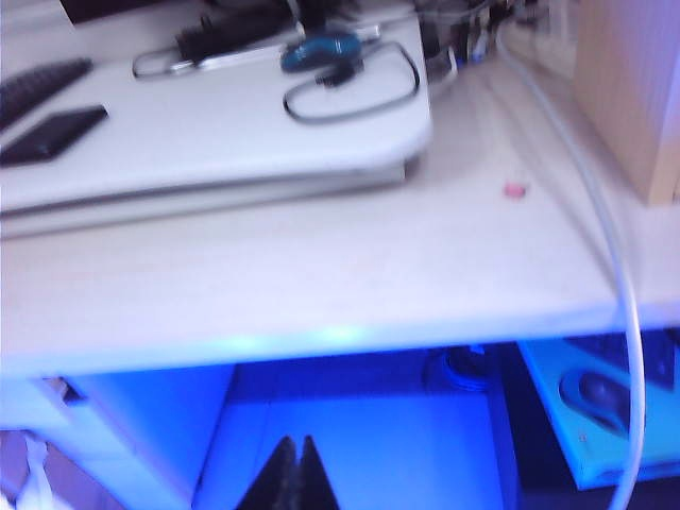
Quick sanity check: the spot at pixel x=22, y=240 more than 1 m out from the camera? Return JSON.
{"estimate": false}
Is the spot at pixel x=575, y=222 or is the spot at pixel x=268, y=405 the farther one from the camera? Return JSON.
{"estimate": "spot at pixel x=268, y=405"}
Guess how far the spot at pixel x=422, y=20 is from the lens. (Unit: meters) Return JSON.
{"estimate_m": 0.652}
I'm trying to figure out if the spot at pixel x=57, y=436 or the spot at pixel x=352, y=277 is closer to the camera. Which? Return JSON.
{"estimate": "spot at pixel x=352, y=277"}
